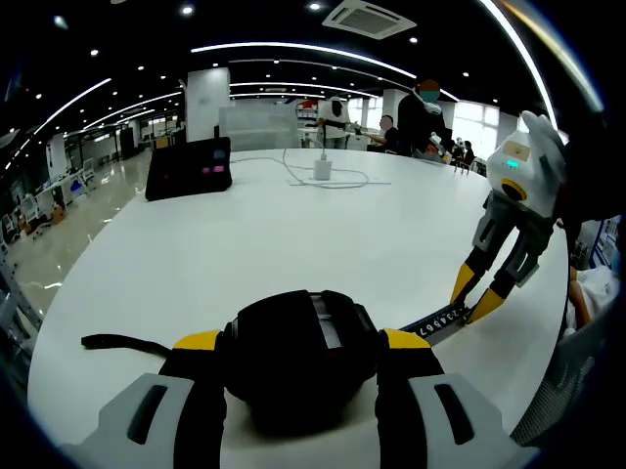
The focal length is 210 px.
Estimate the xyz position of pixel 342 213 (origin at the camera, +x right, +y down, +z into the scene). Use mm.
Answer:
(64, -43, 373)

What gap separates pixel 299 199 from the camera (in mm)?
419

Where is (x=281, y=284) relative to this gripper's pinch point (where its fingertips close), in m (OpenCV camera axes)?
(-0.032, -0.008, 0.100)

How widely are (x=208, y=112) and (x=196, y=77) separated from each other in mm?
973

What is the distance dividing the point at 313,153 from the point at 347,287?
2.742ft

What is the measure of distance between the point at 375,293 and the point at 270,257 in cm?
13.2

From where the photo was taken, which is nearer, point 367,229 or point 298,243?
point 298,243

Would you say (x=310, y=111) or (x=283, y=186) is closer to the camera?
(x=283, y=186)

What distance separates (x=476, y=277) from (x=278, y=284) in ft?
0.71

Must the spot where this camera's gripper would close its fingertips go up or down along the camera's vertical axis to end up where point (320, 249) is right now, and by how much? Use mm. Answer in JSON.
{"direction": "up", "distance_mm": 42}

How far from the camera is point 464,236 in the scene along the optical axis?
32.6cm

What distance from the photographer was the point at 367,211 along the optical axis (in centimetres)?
38.8

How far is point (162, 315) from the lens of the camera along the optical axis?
16.0 cm

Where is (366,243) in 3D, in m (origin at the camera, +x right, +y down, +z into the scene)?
(0.084, 0.009, 0.291)

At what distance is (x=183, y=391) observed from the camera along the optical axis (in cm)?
4.6

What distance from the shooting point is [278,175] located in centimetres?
57.4

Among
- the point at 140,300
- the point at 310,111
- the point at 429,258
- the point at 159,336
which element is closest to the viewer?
the point at 159,336

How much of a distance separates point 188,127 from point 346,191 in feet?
14.80

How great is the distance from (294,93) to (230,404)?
6553mm

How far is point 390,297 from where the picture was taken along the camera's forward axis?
0.20 meters

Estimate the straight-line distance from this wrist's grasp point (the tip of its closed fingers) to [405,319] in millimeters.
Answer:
115

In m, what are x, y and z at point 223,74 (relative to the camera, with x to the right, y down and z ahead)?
(-1.820, -3.506, 3.143)

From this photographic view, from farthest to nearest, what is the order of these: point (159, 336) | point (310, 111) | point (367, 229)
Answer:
point (310, 111) > point (367, 229) > point (159, 336)

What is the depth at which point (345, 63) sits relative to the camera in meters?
3.51

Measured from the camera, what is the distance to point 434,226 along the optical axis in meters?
0.35

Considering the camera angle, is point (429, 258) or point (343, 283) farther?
point (429, 258)

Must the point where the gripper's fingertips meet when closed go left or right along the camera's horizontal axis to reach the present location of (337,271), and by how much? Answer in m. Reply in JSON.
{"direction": "right", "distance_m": 0.032}
